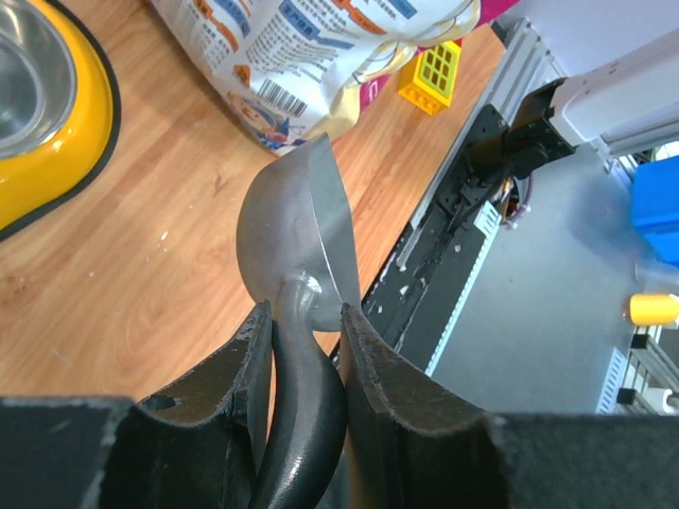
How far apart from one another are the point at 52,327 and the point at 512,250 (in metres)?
0.588

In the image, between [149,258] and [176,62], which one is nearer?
[149,258]

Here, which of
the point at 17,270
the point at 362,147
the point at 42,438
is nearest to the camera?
the point at 42,438

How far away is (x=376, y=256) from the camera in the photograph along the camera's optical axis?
0.546 m

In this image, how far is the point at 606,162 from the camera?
0.865m

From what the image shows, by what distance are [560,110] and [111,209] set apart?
0.466m

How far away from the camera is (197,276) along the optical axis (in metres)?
0.425

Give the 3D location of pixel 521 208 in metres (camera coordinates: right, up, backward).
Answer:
(0.270, 0.069, -0.698)

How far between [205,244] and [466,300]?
355mm

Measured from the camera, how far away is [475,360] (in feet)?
2.008

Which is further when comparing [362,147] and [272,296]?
[362,147]

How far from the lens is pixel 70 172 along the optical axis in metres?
0.358

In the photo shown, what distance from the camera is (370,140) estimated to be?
563 mm

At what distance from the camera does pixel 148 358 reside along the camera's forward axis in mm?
391

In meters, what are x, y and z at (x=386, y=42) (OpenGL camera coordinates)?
(0.034, 0.153, -0.335)

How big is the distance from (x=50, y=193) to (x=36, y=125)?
0.174 ft

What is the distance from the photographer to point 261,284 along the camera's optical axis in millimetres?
173
